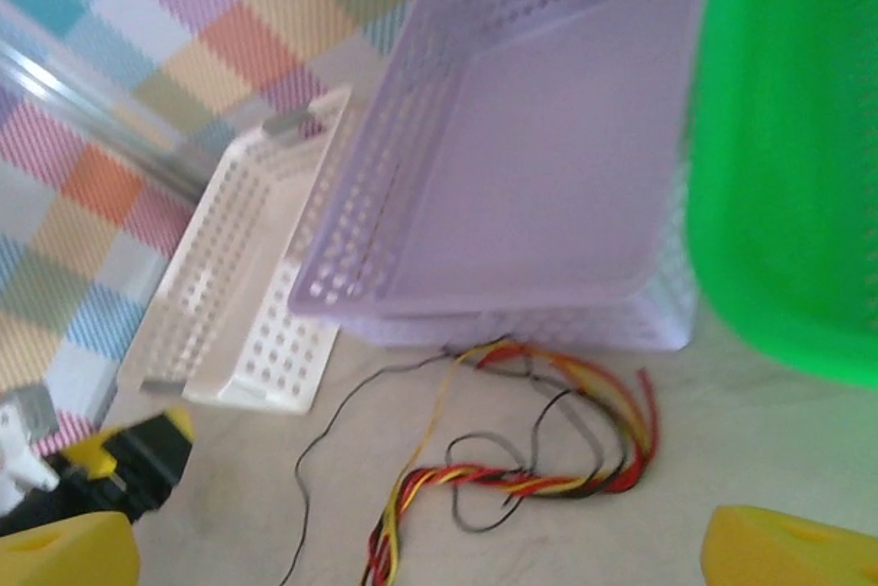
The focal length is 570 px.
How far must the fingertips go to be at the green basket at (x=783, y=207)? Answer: 24 cm
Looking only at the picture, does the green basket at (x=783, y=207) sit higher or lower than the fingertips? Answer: higher
